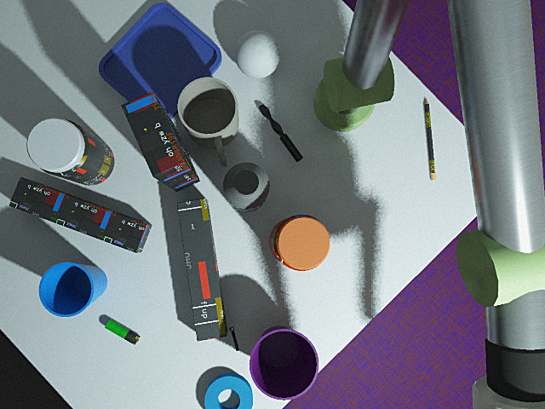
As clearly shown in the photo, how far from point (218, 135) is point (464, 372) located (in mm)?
1148

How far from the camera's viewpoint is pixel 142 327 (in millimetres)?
664

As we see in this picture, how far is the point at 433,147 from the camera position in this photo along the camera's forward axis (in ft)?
2.321

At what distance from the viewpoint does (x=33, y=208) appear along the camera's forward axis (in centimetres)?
63.0

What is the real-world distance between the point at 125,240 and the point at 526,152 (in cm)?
49.5

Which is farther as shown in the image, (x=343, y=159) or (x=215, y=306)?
(x=343, y=159)

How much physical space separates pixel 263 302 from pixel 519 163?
1.384ft

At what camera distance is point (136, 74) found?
27.02 inches

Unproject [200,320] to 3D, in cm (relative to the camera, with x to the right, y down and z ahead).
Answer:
(-9.9, 16.0, 63.0)

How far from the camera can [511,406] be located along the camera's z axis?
38.3cm

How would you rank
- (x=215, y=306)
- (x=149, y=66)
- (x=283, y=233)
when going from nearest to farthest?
1. (x=283, y=233)
2. (x=215, y=306)
3. (x=149, y=66)

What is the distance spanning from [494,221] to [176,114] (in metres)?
0.474

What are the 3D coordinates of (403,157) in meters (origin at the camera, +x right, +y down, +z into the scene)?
(0.198, -0.072, 0.704)

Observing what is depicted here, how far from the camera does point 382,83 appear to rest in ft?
1.883

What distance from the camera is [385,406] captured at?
4.406 ft

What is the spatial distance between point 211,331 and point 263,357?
0.092m

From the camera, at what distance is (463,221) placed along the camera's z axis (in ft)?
2.303

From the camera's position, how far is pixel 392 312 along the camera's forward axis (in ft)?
4.473

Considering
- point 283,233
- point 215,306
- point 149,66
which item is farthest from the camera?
point 149,66

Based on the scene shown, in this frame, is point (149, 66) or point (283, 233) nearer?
point (283, 233)

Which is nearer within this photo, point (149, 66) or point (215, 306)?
point (215, 306)

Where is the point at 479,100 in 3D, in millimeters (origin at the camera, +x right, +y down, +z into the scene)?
(149, -75, 337)

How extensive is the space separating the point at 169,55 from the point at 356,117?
0.968 feet
